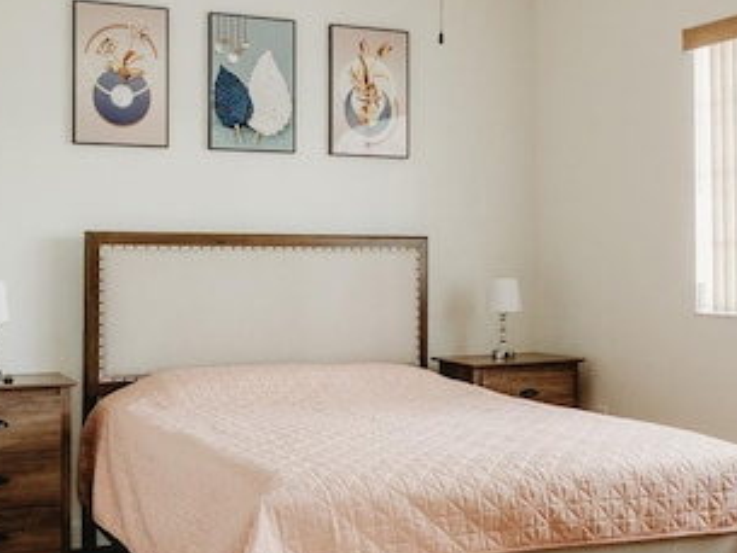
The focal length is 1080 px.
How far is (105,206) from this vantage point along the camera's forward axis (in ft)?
15.1

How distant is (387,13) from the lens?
17.0ft

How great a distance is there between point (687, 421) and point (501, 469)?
199 cm

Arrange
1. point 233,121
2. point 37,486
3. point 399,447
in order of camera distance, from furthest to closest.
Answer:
point 233,121, point 37,486, point 399,447

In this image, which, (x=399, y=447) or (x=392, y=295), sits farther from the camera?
(x=392, y=295)

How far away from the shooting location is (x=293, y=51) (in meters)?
4.95

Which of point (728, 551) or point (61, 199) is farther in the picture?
point (61, 199)

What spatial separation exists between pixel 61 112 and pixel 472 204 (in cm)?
207

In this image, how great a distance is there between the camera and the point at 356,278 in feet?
16.3

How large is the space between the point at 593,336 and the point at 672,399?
0.61 m

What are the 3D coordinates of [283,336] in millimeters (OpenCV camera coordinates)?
(-377, 268, 4778)

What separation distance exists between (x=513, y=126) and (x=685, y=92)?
1.10m

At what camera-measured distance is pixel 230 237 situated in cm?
468

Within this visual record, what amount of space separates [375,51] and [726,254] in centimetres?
187

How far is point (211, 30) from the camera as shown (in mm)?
4767

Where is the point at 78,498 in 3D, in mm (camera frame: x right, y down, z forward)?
(-1199, 918, 4442)

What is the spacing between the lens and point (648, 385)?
16.0ft

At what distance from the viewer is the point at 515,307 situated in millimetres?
5079

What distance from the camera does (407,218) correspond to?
5.25 metres

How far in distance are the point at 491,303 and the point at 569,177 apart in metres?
0.79

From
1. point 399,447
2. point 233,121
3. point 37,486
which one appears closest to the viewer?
point 399,447

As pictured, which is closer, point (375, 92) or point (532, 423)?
point (532, 423)

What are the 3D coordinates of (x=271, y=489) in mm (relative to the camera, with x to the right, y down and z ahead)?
(-236, 518, 2629)
